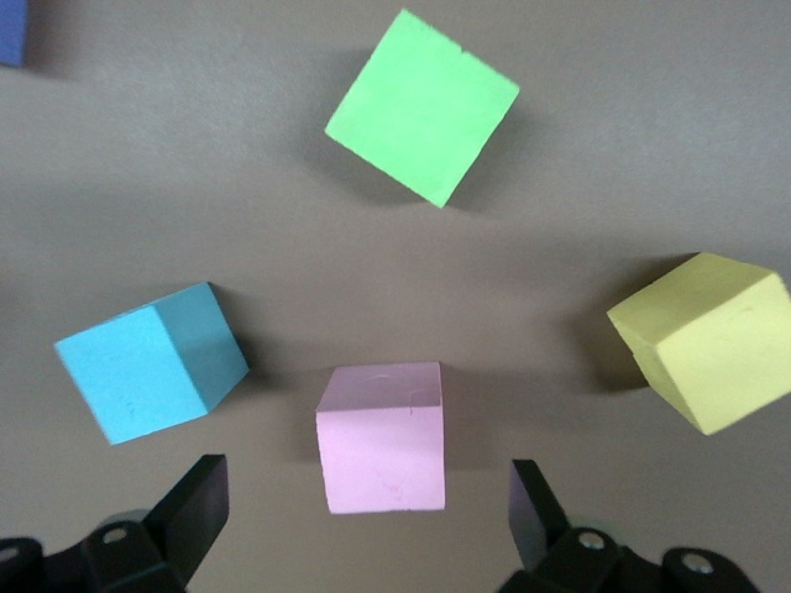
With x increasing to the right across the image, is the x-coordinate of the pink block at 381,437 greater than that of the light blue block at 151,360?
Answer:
yes
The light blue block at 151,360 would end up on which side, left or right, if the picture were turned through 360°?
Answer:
left
